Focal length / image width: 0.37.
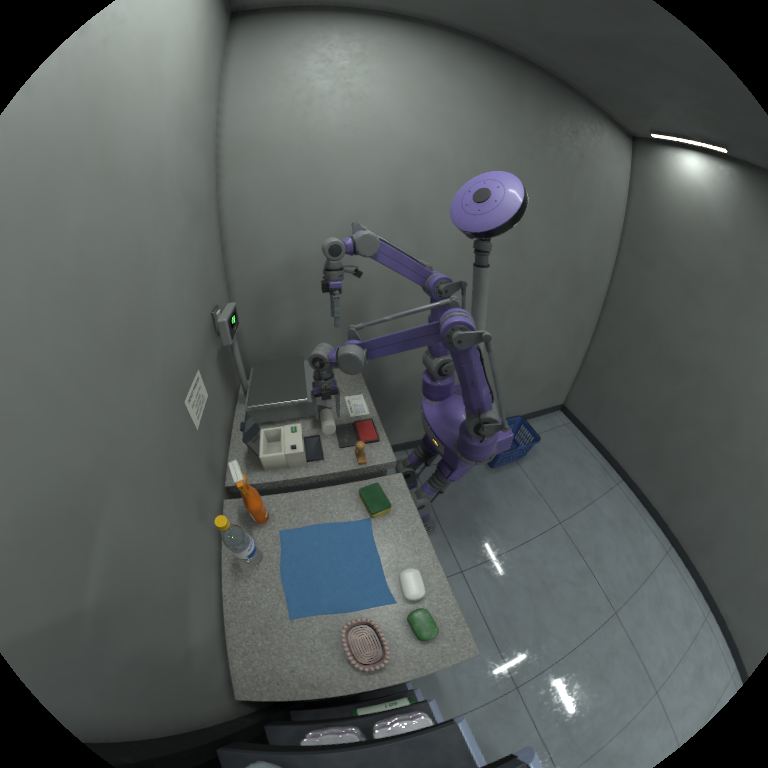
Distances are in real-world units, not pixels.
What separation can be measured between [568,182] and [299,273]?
1.675 meters

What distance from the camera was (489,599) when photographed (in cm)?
115.8

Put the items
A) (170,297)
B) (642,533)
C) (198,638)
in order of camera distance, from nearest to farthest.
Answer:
(198,638)
(170,297)
(642,533)

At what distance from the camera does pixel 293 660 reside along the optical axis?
0.393 m

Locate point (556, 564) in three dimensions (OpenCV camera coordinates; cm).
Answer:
(107.3, 112.3, 127.5)

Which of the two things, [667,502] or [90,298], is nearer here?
[90,298]

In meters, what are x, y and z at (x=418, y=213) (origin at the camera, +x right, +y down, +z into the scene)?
(0.159, -0.784, 1.131)

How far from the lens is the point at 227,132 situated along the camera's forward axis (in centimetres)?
68.2

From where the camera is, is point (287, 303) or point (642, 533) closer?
point (287, 303)

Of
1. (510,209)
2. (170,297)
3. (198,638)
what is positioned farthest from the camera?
(510,209)

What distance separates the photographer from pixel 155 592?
268 mm

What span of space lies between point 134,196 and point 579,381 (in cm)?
304.6

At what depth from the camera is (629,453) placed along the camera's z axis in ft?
5.566

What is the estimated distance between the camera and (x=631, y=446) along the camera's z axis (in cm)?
167.9

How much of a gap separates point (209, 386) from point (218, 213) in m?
0.729

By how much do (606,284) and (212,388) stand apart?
269.3 centimetres

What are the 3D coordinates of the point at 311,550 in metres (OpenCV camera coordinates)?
(-0.192, 0.440, 0.641)

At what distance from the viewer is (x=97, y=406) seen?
0.264 meters

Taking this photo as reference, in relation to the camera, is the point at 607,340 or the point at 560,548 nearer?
the point at 560,548

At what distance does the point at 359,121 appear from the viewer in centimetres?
81.0

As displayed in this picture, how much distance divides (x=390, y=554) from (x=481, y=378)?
0.553 metres

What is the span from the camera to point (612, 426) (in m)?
1.881

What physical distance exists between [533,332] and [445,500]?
1.299m
